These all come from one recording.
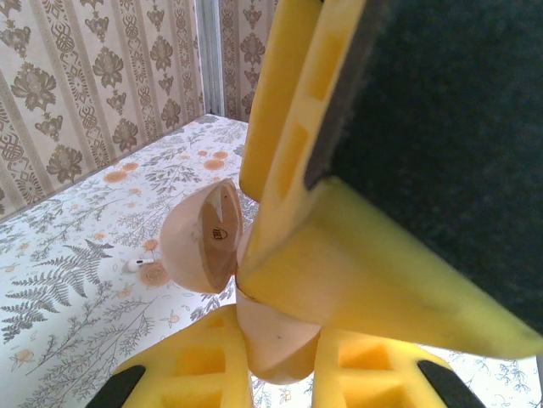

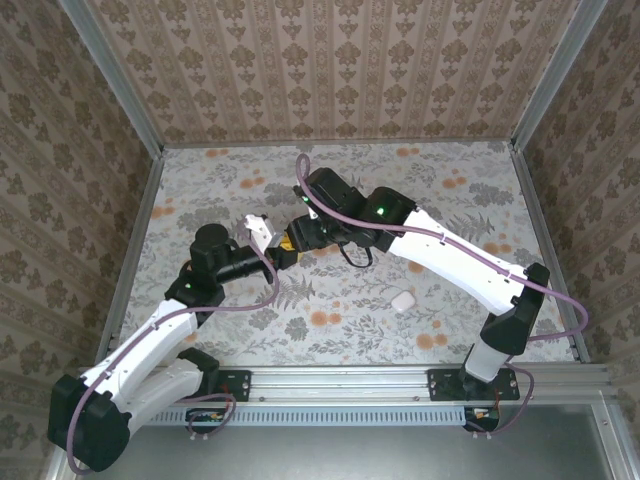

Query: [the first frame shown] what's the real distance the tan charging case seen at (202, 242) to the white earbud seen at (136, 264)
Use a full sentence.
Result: From the tan charging case seen at (202, 242) to the white earbud seen at (136, 264) it is 40.6cm.
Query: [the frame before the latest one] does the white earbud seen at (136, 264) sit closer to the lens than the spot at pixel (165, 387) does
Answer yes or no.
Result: No
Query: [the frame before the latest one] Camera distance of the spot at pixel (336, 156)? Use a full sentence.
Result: In camera coordinates, the spot at pixel (336, 156) has a depth of 2.7cm.
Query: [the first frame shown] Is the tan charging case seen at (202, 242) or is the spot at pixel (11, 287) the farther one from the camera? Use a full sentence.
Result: For the tan charging case seen at (202, 242) versus the spot at pixel (11, 287), the deeper object is the spot at pixel (11, 287).
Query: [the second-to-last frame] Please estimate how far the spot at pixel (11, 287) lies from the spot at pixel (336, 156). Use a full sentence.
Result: The estimated distance from the spot at pixel (336, 156) to the spot at pixel (11, 287) is 50.4cm.
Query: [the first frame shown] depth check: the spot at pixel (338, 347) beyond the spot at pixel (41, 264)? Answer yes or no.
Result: No
